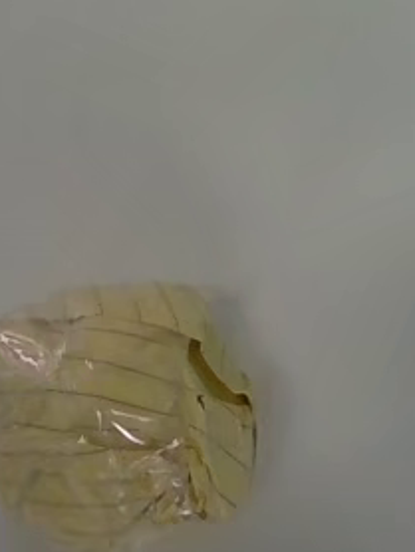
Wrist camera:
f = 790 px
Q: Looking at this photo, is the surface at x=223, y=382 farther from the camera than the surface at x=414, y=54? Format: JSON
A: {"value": false}
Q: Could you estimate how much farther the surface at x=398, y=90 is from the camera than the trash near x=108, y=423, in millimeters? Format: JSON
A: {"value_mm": 73}
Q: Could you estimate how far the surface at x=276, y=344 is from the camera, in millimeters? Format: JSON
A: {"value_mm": 220}
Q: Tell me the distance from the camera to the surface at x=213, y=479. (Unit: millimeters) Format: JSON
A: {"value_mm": 164}
